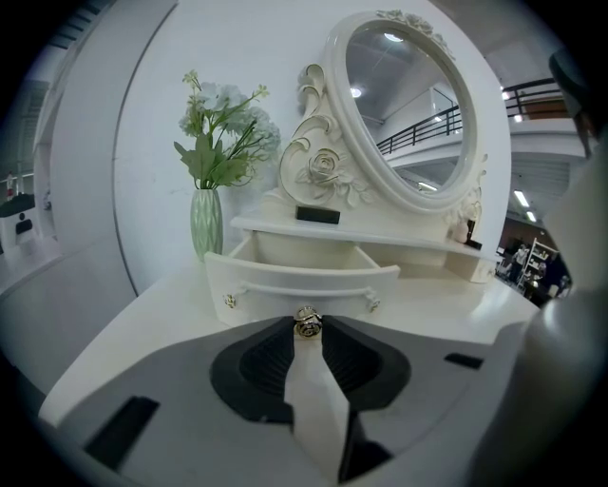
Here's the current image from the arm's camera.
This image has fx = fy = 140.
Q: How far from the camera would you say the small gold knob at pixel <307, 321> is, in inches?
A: 4.0 in
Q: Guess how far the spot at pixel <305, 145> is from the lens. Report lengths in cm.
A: 24.9 cm
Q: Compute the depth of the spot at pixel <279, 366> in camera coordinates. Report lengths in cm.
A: 7.6 cm
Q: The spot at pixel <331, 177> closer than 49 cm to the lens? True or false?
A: true
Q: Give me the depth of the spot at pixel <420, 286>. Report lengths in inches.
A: 9.6 in
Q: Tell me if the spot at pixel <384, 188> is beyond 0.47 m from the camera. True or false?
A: false
